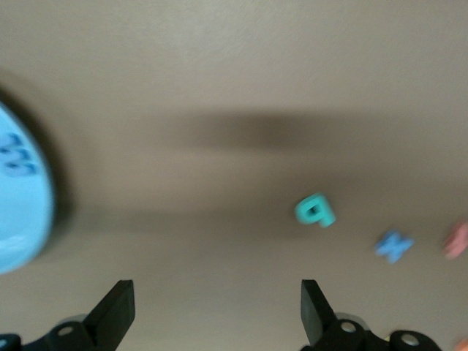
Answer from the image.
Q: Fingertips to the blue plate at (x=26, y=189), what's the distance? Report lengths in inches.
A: 8.2 inches.
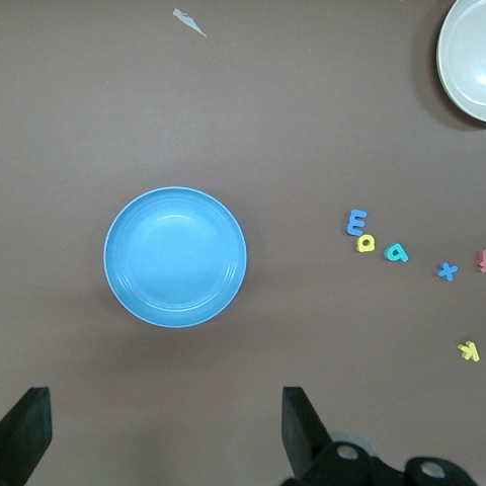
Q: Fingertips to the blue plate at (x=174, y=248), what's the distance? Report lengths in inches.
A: 15.7 inches.
